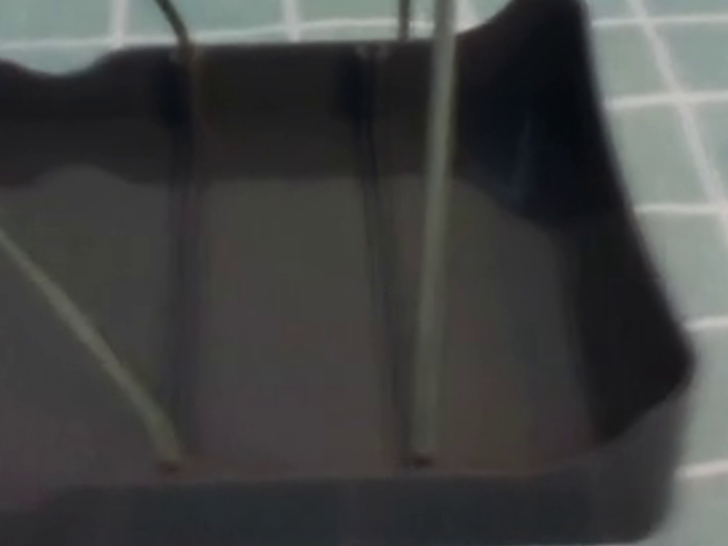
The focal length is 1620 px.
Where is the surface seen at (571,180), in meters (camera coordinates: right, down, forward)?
(0.052, -0.023, 0.407)

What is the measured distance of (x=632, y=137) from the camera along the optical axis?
0.435 meters

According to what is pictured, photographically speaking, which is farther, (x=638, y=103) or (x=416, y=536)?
(x=638, y=103)

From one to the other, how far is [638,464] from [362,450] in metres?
0.060

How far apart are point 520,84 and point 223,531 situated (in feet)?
0.518

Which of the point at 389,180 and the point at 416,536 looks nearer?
the point at 416,536

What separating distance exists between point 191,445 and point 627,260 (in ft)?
0.351

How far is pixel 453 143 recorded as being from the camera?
428mm

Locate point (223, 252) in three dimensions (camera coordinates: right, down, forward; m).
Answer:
(-0.034, -0.005, 0.395)

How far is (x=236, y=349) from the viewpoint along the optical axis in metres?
0.372

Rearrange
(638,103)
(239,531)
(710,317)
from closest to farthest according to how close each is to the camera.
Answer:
(239,531), (710,317), (638,103)

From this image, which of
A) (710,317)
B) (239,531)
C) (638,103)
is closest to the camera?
(239,531)

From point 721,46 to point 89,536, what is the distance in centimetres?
24.2

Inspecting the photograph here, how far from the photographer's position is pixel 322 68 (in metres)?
0.424

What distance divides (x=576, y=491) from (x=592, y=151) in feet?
0.340

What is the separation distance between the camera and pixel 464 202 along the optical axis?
1.360 ft

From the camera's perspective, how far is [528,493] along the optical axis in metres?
0.325

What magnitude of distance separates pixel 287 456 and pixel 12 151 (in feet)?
0.410

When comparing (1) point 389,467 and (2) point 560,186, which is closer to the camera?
(1) point 389,467

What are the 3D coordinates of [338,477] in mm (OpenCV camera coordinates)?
(-5, 40, 319)

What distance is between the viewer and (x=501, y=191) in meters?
0.418

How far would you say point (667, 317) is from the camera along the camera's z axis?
0.349 meters

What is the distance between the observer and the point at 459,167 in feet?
1.392
